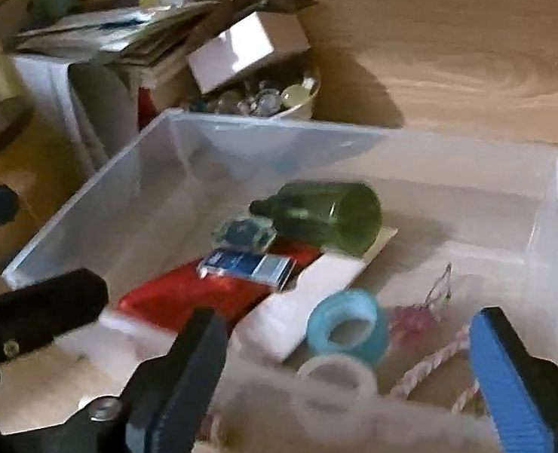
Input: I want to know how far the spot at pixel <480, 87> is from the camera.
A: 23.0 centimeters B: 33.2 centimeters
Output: B
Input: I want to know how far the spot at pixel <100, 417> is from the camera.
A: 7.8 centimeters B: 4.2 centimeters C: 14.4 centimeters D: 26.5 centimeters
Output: A
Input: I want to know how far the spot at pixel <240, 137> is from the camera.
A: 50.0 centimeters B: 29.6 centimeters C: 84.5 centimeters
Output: B
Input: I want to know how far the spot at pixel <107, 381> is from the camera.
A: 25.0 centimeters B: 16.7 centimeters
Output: A
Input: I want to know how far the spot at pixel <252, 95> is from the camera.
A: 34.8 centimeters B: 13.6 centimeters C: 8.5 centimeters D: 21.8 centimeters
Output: A
